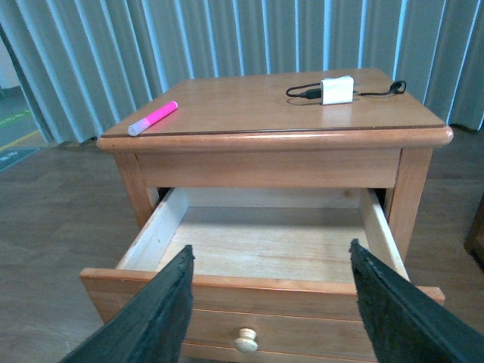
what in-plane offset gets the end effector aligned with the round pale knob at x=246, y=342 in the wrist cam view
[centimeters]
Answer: Left by 0.5 centimetres / down by 23.1 centimetres
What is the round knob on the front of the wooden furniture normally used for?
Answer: It is normally used as a handle for pulling the drawer open or pushing it shut.
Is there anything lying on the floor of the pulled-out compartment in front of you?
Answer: No, the compartment looks empty.
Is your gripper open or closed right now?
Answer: My gripper is open, with a wide gap between its two dark fingers.
